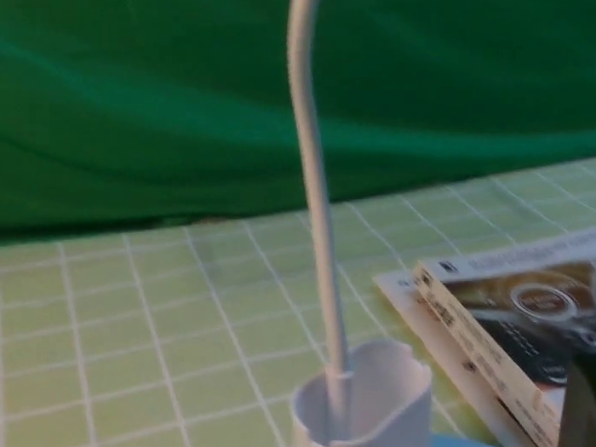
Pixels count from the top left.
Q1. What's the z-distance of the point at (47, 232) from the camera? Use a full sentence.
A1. From the lens, the point at (47, 232) is about 0.628 meters away.

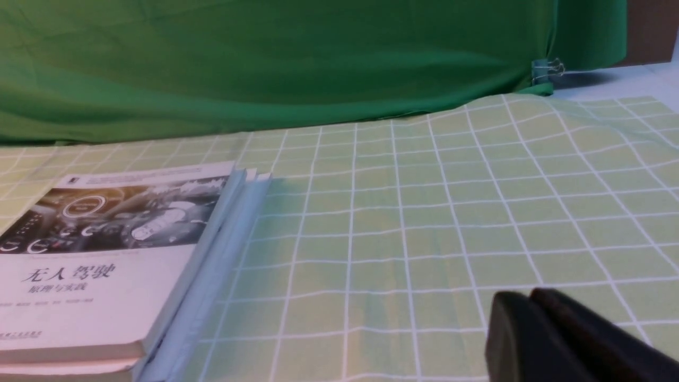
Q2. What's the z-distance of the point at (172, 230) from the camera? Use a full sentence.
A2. From the lens, the point at (172, 230) is about 0.370 meters away.

